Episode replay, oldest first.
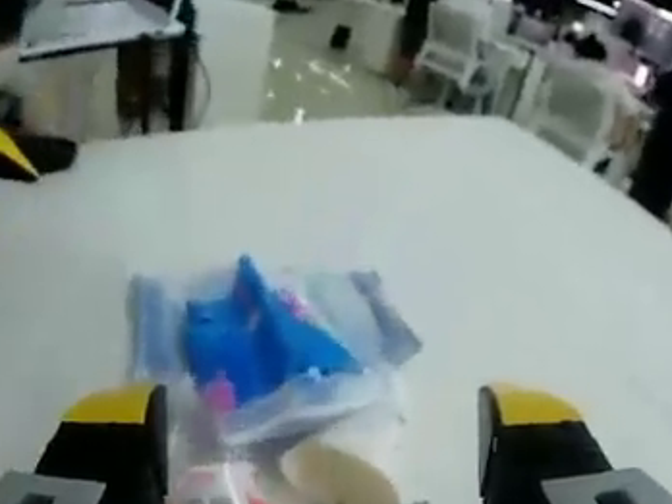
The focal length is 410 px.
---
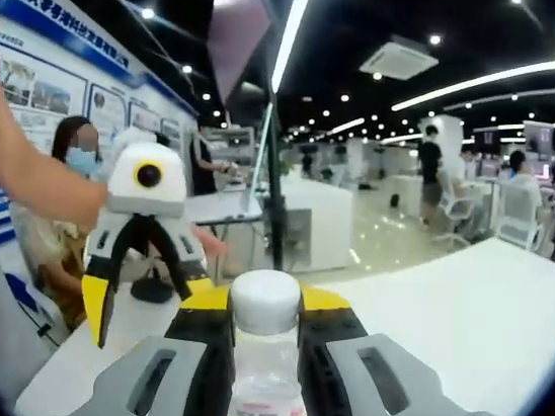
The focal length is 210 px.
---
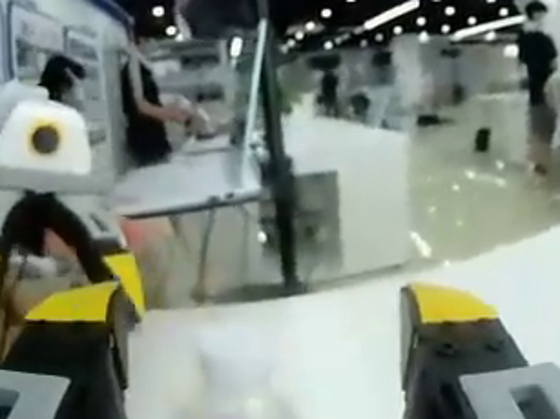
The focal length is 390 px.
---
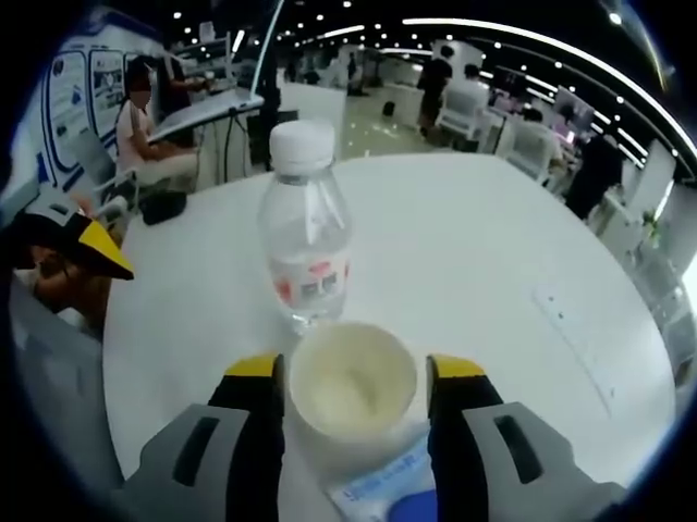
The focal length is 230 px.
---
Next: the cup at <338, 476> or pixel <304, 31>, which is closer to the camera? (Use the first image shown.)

The cup at <338, 476>.

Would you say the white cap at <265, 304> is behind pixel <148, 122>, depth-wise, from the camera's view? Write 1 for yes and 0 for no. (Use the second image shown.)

0

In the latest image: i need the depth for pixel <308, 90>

149.9 centimeters.

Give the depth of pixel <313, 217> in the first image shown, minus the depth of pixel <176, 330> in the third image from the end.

40.4 centimeters.

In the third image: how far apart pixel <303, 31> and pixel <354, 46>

66.6 centimeters.

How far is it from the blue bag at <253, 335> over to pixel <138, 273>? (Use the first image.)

15.4 centimeters.

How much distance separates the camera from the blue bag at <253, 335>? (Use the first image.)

25.7 centimeters.

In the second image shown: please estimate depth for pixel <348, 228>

188.9 centimeters.

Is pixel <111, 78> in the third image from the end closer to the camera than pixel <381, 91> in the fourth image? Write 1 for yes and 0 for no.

1

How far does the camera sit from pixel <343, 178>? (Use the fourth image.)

42.4 centimeters.

